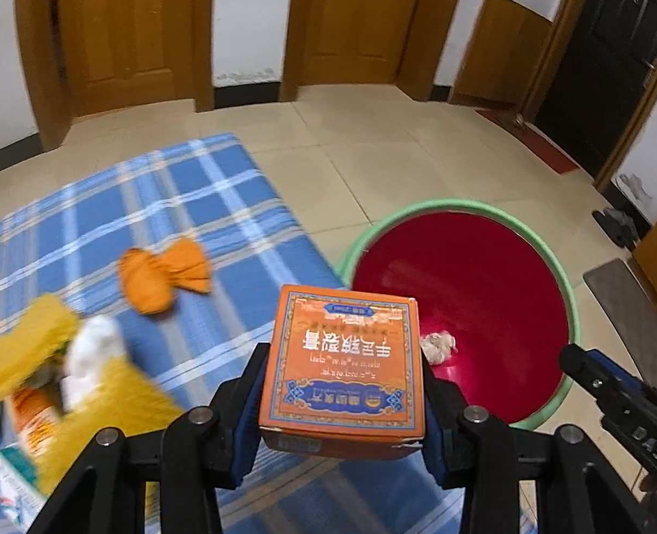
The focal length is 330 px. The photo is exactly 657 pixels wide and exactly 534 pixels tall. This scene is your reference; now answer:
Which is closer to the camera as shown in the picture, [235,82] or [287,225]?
[287,225]

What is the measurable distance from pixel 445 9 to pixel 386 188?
1.291 meters

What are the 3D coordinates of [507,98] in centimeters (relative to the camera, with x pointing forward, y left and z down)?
(207.1, -138.4, -132.3)

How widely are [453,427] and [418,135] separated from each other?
5.690 feet

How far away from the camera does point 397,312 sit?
0.101m

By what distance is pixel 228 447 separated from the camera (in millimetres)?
66

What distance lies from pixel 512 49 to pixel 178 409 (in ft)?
8.543

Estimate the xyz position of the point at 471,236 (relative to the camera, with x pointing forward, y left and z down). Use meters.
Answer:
(0.351, -0.161, -0.035)

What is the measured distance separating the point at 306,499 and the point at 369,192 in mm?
1152

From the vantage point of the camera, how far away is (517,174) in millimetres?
1518

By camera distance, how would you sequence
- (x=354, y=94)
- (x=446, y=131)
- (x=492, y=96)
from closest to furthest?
(x=446, y=131) < (x=354, y=94) < (x=492, y=96)

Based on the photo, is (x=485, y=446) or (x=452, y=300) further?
(x=452, y=300)

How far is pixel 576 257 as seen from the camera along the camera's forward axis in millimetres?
1168

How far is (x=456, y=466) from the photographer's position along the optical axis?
0.060m

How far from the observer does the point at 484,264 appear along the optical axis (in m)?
0.369

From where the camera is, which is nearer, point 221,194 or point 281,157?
point 221,194

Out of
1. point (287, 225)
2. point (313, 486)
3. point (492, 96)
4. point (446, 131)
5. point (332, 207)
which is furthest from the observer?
point (492, 96)

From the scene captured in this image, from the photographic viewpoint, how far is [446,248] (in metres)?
0.372

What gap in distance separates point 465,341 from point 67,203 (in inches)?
21.37

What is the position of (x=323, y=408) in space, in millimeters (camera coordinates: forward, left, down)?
(81, 2, 37)

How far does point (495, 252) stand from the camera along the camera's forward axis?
1.139ft

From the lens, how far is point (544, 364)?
28.2 centimetres

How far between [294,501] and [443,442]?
0.118 meters
